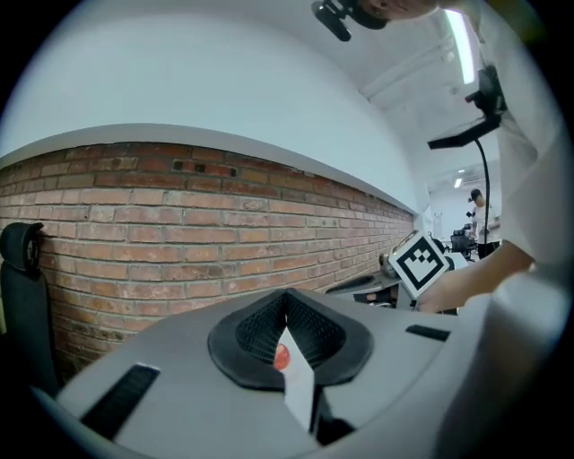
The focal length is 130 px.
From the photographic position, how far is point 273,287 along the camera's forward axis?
0.50 metres

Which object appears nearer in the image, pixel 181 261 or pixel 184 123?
pixel 184 123

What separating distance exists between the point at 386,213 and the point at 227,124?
1.47 meters

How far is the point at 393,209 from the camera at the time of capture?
1.33 meters

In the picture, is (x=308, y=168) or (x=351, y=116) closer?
(x=308, y=168)

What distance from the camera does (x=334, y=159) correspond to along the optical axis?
56.1cm

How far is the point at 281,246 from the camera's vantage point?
0.54 metres

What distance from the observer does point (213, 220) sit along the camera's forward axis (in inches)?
16.40

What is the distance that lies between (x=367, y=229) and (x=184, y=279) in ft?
3.57

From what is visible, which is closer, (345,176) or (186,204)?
(186,204)

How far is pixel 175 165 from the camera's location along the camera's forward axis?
35.3 cm

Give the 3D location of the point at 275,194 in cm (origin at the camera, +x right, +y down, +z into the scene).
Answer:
(-3.9, -13.3, 54.4)

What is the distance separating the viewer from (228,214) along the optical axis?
0.44 m

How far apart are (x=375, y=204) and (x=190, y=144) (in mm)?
1293

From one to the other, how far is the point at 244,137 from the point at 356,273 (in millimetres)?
932

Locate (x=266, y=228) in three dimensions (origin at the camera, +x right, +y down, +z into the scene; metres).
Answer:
(-0.071, 0.003, 0.514)

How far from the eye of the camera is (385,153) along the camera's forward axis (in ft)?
3.46
